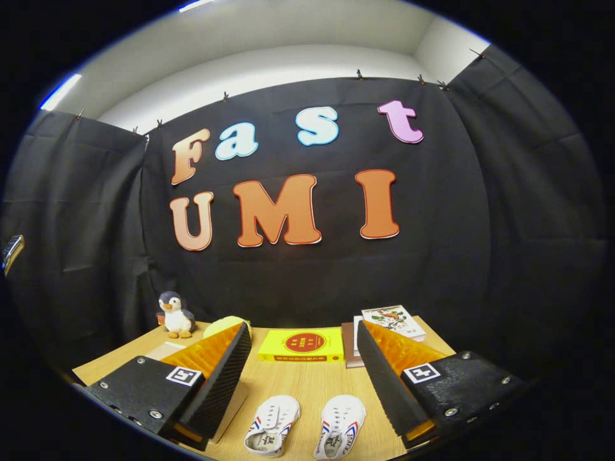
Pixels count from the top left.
Q1. I'd like to know the distance between the point at (151, 138) and the point at (405, 174). (Unit: inches) Roughly is fine.
A1. Best guess: 58 inches.

Q2. Estimate the distance between the camera and the toy penguin near (175, 315). (Unit: inches) Roughly is fine.
A2. It's about 25 inches away.

Q3. Quick one: the table near (305, 384) or the yellow book near (301, 346), which is farther out from the camera?
A3. the yellow book

